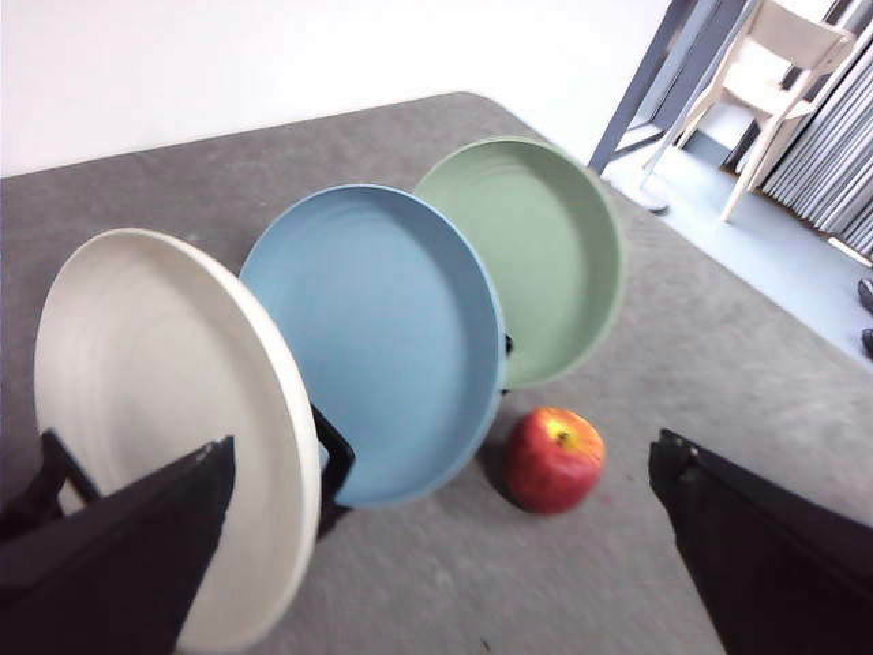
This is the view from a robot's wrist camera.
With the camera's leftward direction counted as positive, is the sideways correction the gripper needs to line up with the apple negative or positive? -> negative
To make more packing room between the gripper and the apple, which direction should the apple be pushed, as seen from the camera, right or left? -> right
